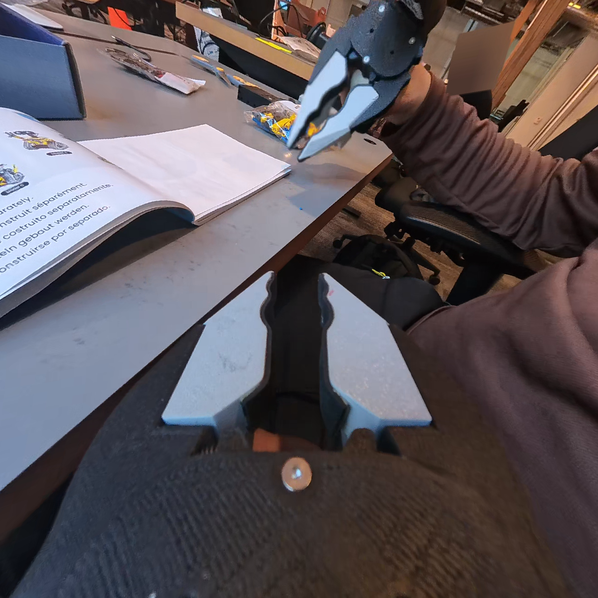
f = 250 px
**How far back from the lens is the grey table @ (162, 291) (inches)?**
The distance between the lens and the grey table @ (162, 291) is 5.7 inches.

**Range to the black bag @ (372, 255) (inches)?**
Looking through the camera, the black bag @ (372, 255) is about 32.6 inches away.

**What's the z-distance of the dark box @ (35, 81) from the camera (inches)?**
The dark box @ (35, 81) lies at roughly 8.4 inches from the camera.

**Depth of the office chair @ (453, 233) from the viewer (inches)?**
The range from the camera to the office chair @ (453, 233) is 13.8 inches.

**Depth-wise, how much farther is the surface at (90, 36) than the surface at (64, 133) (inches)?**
The extra depth of the surface at (90, 36) over the surface at (64, 133) is 10.3 inches.

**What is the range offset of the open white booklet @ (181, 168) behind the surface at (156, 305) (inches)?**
Along the optical axis, the open white booklet @ (181, 168) lies beyond the surface at (156, 305) by 4.1 inches.

